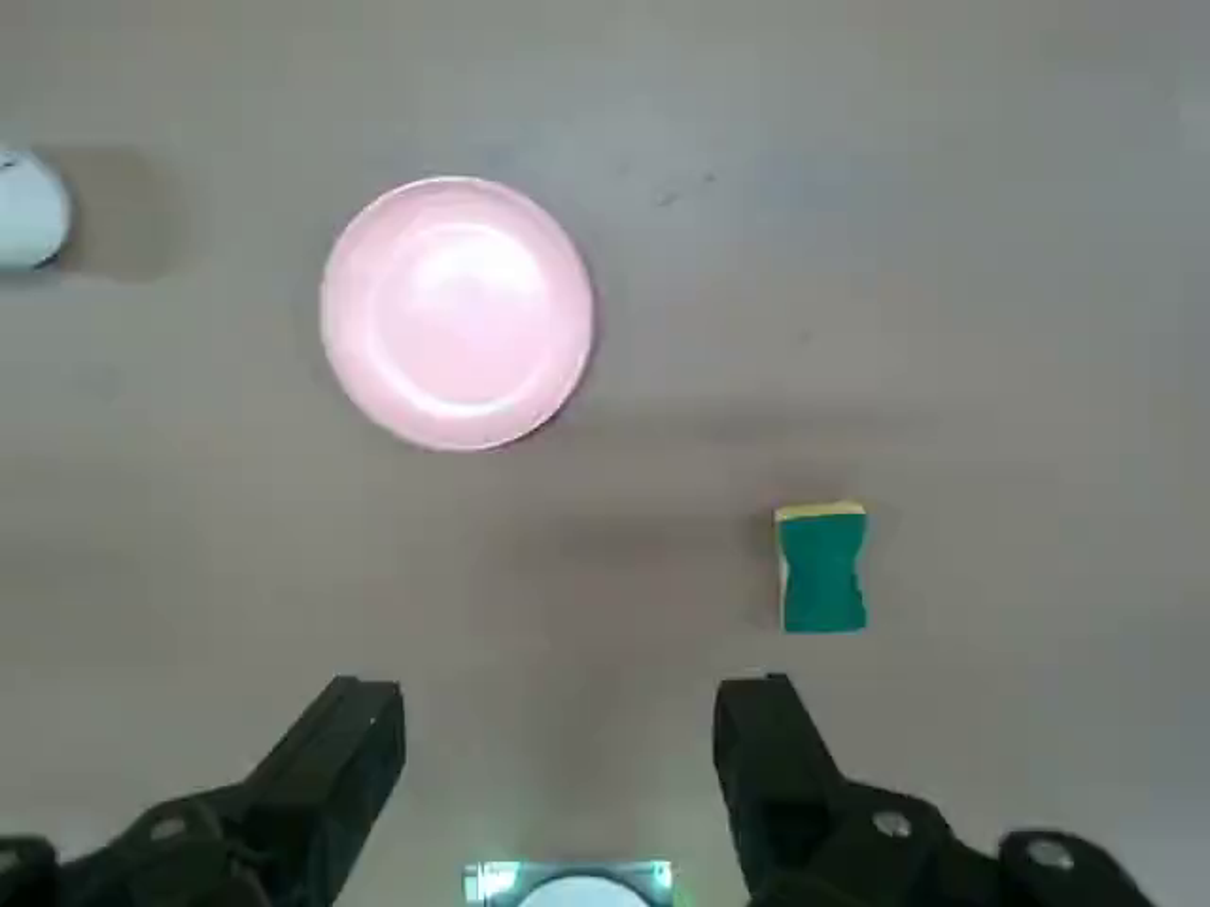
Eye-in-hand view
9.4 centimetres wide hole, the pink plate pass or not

No.

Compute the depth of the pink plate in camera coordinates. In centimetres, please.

55.8 centimetres.

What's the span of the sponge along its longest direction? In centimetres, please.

10.5 centimetres.

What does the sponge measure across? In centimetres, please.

6.2 centimetres.

